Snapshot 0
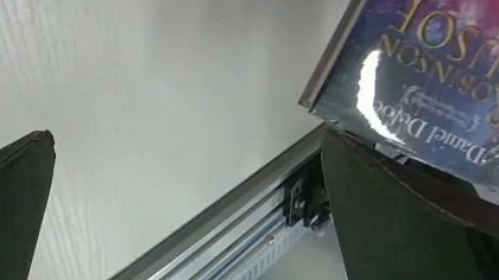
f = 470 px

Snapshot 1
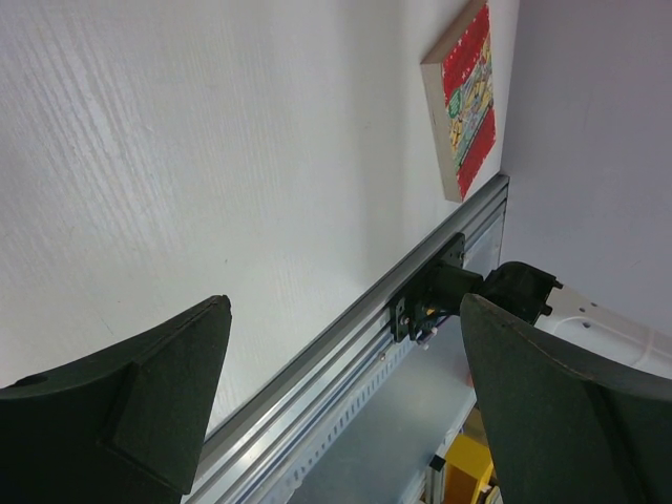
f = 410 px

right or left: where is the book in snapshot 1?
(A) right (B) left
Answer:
A
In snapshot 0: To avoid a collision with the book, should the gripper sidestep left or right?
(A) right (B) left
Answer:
B
